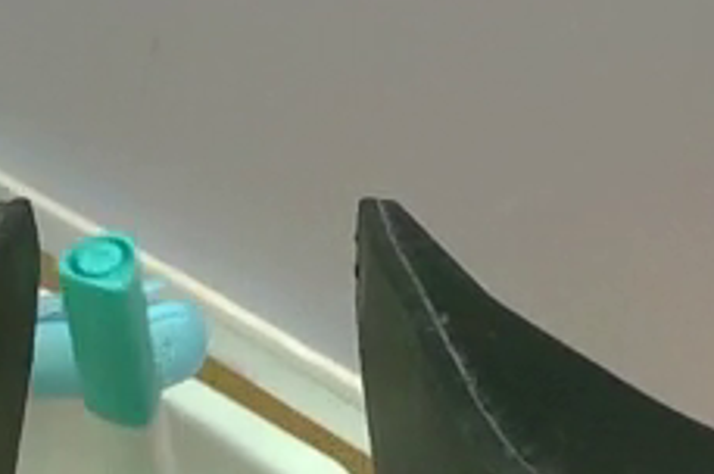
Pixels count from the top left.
What would you say the width of the teal cap is? Use cm. Answer: 1.3
